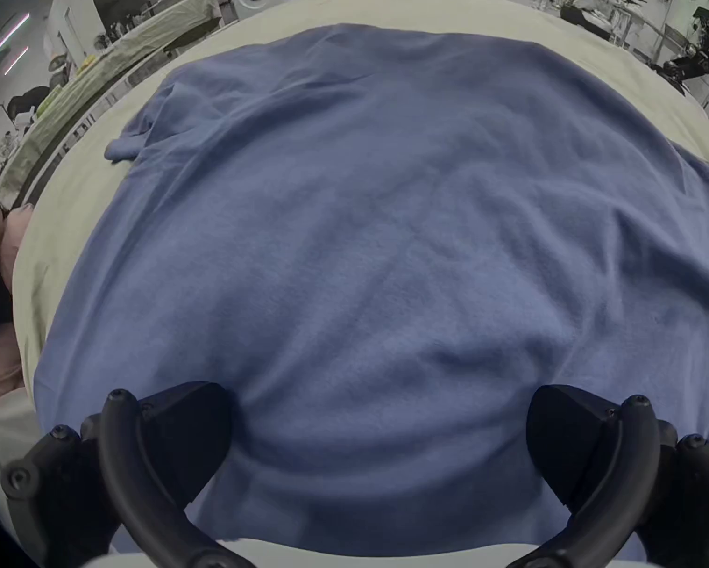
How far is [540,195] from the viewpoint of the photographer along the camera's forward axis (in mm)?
99

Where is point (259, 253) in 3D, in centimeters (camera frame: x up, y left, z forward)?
(1.2, 3.9, 10.6)

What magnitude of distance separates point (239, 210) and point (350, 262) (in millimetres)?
58

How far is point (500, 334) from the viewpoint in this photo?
83mm

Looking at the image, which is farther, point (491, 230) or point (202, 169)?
point (202, 169)

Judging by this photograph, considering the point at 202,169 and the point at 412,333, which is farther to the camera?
the point at 202,169

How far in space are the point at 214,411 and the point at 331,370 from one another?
44 millimetres

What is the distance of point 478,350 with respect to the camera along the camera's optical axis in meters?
0.09

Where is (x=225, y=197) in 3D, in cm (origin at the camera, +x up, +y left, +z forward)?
(4.1, 6.5, 11.7)

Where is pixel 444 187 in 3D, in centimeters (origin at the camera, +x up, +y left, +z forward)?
(4.3, -4.0, 10.8)

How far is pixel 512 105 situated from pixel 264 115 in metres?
0.15

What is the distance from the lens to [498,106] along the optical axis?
0.380ft

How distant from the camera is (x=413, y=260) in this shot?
10.1 centimetres

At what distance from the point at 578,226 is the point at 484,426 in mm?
99

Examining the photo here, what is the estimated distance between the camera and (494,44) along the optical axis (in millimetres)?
112

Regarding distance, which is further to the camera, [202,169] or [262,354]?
[202,169]

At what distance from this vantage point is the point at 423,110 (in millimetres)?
121

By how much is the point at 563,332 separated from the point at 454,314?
0.154 feet

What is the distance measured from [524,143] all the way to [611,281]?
0.09 m

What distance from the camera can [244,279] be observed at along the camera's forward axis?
0.337 feet

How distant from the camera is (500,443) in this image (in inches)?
2.76
